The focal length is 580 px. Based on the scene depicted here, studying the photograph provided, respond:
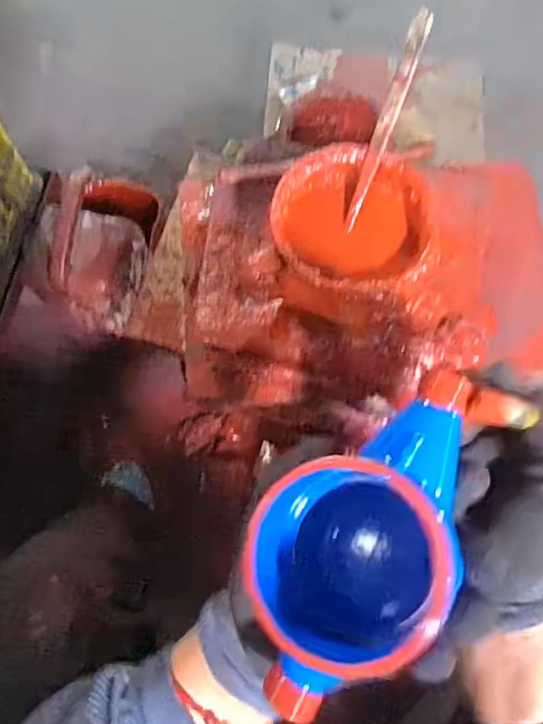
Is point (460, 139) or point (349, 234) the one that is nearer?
point (349, 234)

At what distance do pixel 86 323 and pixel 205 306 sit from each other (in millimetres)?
261

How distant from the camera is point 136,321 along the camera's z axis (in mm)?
665

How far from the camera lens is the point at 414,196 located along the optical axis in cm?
52.9

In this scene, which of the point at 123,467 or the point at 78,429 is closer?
the point at 123,467

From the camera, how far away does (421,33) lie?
490 mm

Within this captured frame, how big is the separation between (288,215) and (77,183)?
0.29 meters

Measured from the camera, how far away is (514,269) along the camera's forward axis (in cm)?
63.9

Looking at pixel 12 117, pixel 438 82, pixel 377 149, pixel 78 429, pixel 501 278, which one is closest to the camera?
pixel 377 149

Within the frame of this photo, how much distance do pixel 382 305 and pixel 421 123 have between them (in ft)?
2.60

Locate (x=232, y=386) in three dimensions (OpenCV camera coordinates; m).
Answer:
(-0.040, 0.026, 0.601)

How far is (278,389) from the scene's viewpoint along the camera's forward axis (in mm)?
604

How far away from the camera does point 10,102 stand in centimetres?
153.8

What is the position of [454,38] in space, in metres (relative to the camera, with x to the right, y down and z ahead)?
(0.398, -0.704, 1.265)

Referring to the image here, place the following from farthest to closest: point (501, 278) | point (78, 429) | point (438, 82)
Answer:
point (438, 82)
point (78, 429)
point (501, 278)

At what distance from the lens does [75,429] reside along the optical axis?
880mm

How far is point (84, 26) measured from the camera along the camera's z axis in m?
1.20

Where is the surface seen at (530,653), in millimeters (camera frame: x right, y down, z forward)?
(143, 162, 322)

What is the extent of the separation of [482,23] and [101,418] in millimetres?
1157

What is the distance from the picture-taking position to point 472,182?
2.130 feet

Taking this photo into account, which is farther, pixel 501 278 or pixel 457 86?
pixel 457 86

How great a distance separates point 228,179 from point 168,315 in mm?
169

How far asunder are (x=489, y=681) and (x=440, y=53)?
128.3 centimetres
